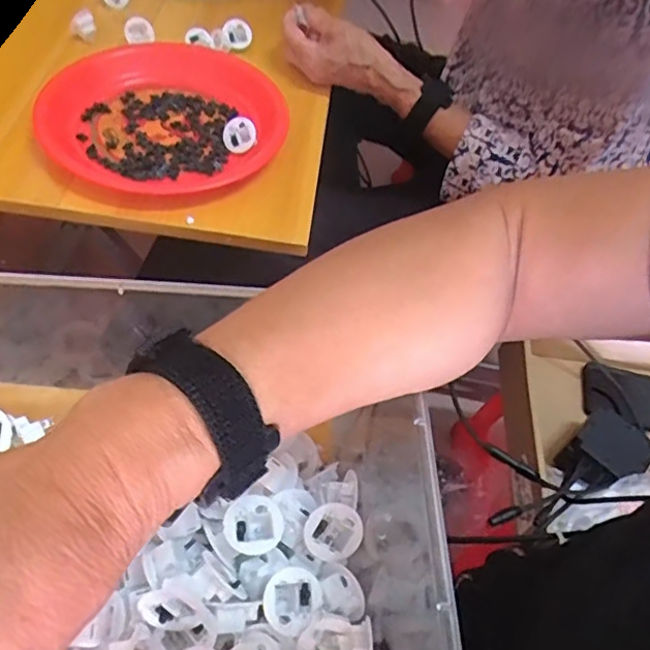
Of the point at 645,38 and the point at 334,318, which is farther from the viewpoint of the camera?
the point at 645,38

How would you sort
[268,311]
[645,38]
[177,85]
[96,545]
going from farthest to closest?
[177,85] > [645,38] > [268,311] > [96,545]

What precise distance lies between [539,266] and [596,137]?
13.41 inches

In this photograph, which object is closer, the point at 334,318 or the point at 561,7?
the point at 334,318

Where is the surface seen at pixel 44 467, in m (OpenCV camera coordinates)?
(-0.082, 0.042, 0.171)

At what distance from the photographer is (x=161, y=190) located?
53.0 centimetres

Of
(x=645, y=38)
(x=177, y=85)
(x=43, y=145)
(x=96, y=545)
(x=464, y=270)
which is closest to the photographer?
(x=96, y=545)

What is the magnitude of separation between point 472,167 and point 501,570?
0.39 metres

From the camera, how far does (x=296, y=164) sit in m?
0.57

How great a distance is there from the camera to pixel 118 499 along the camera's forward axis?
173 mm

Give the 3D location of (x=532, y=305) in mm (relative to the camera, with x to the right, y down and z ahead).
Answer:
(96, -9, 273)

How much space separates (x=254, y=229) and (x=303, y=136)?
5.22 inches

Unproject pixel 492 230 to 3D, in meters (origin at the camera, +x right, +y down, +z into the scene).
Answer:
(0.075, -0.042, 0.266)

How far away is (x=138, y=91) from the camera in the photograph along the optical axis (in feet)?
2.01

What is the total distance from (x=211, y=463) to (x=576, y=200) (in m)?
0.18

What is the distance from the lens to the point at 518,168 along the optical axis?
0.59 meters

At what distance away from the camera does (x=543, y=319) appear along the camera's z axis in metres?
0.28

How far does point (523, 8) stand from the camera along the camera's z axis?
633 mm

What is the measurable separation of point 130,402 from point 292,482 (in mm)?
171

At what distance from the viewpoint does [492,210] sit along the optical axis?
0.893 ft

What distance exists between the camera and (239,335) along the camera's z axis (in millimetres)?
215

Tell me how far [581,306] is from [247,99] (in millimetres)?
473

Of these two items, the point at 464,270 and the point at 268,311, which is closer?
the point at 268,311
